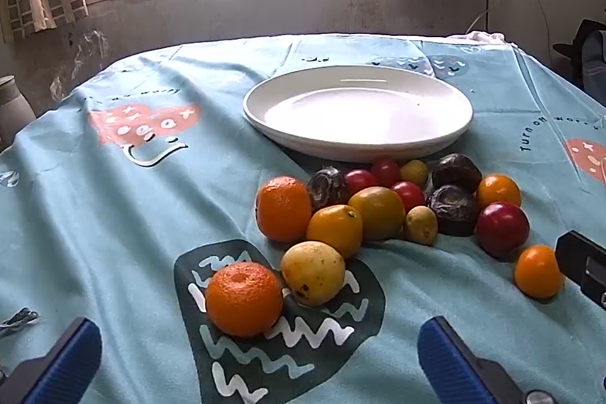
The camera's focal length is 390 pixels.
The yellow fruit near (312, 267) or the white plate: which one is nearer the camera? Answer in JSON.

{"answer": "yellow fruit"}

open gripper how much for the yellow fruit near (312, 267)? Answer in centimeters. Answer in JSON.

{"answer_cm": 3.6}

